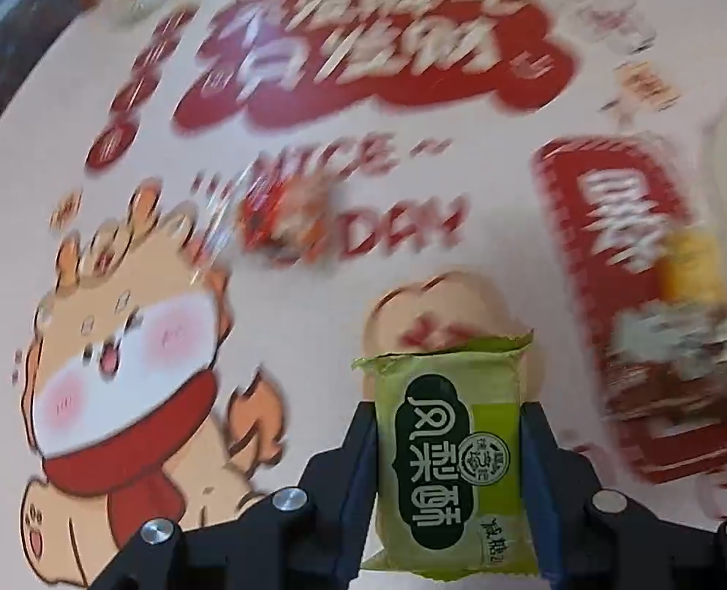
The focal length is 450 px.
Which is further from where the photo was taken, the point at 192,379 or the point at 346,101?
the point at 346,101

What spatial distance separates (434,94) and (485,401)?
24.5 centimetres

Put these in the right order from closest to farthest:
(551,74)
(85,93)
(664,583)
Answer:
(664,583) < (551,74) < (85,93)

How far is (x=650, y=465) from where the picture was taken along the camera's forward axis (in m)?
0.166

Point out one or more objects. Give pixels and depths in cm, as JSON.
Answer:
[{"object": "small red-wrapped sweet", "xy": [288, 218], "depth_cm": 22.0}, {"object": "pink printed tablecloth", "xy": [314, 115], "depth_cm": 29.4}, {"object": "green foil-wrapped pastry packet", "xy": [449, 452], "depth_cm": 10.3}]

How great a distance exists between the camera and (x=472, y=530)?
97 mm

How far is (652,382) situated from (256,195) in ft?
0.708

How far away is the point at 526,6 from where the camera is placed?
329 millimetres

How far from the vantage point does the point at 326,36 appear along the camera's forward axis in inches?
13.40

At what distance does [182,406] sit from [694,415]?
26.0 cm

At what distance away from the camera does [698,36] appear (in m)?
0.294

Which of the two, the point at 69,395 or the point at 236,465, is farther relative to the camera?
the point at 69,395

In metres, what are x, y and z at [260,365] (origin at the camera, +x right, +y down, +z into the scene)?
(-0.053, 0.035, 0.222)

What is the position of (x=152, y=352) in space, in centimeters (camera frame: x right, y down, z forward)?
(-12.2, 3.1, 23.7)

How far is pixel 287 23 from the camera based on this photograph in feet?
1.194

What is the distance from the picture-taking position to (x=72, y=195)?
314 millimetres

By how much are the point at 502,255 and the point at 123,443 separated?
9.12 inches

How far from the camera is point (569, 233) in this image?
22.4 centimetres
